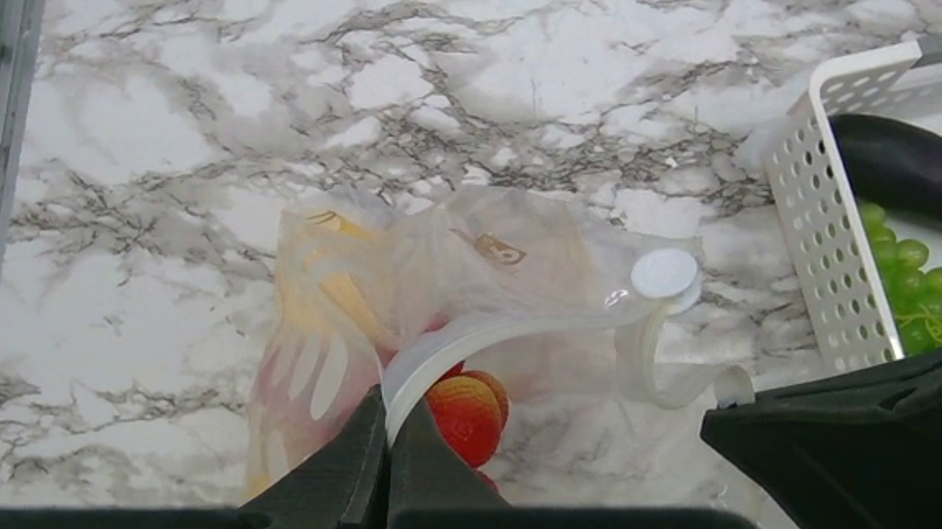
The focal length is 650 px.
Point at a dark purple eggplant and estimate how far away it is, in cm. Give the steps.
Position in the image: (895, 160)
Endpoints: (879, 203), (902, 122)
Span in pixels = √((902 − 879)² + (203 − 122)²) = 84 px
Actual span ≈ 4.8 cm
Depth = focal length × actual span / span in pixels = 650 × 4.8 / 84 = 37.1 cm
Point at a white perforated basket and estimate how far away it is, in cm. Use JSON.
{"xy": [900, 79], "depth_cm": 36.8}
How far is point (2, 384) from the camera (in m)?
0.434
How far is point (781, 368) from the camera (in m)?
0.405
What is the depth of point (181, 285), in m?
0.438
